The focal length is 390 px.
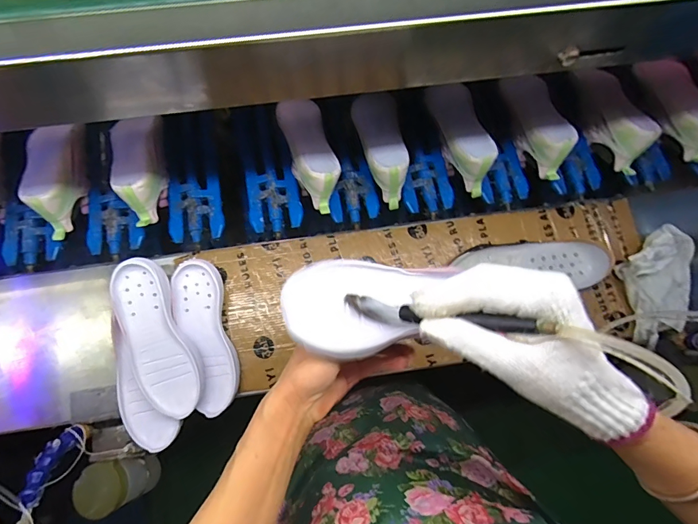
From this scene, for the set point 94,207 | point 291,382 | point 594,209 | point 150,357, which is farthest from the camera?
point 594,209

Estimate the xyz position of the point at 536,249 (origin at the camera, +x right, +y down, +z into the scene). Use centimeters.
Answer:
(29.6, -2.0, 66.0)

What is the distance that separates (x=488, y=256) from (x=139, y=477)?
2.161ft

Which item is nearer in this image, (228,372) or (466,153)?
(228,372)

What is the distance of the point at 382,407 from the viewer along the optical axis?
21.10 inches

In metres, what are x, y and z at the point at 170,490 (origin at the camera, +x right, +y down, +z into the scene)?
(-0.500, 0.635, 1.048)

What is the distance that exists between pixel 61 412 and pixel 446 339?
587 mm

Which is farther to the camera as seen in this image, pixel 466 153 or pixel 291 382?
pixel 466 153

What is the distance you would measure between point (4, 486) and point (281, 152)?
0.71 meters

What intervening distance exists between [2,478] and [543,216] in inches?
38.41

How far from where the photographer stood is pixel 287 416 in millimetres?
331

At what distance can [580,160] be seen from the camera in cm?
77.0

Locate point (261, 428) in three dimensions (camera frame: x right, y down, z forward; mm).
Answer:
(-75, 140, 325)

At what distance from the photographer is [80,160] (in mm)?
618

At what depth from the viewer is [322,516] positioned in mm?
373

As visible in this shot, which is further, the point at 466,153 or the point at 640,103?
the point at 640,103

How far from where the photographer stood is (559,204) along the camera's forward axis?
76.2 cm

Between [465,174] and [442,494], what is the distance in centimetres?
51.7

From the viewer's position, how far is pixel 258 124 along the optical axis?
701mm

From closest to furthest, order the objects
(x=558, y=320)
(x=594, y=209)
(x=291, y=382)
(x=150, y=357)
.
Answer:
(x=558, y=320) < (x=291, y=382) < (x=150, y=357) < (x=594, y=209)

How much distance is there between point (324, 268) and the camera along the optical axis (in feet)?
1.17

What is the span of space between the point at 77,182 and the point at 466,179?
66.6cm

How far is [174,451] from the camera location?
108.6 cm
